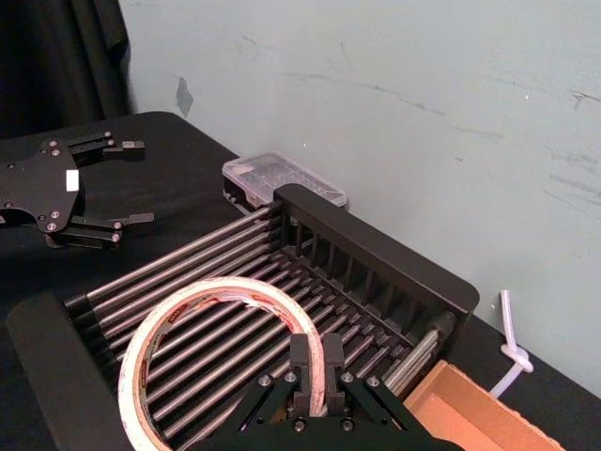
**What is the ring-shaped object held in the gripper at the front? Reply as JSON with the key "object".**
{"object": "roll of tape"}

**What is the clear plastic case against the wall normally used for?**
Storing small items

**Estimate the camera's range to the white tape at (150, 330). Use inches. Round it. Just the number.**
7

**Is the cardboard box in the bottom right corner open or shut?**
The cardboard box is open.

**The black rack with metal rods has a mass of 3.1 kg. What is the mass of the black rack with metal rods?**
The black rack with metal rods has a mass of 3.1 kg.

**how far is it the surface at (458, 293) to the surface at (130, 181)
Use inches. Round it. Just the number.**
19

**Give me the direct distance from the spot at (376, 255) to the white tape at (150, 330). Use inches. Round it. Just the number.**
7

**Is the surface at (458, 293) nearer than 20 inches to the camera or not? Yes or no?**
Yes

